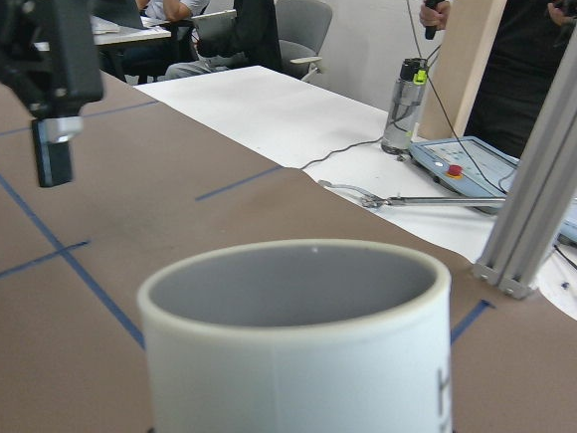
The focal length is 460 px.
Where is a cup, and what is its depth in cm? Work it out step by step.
Pixel: (308, 335)
Opposite edges: (144, 336), (449, 336)
Apparent span = 449 - 144 = 305 px
Physical span ~ 10.3 cm
Depth = focal length * physical span / apparent span = 460 * 10.3 / 305 = 15.5 cm
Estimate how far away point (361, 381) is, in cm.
15.8
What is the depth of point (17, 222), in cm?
62.9
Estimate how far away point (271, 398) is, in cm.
15.6
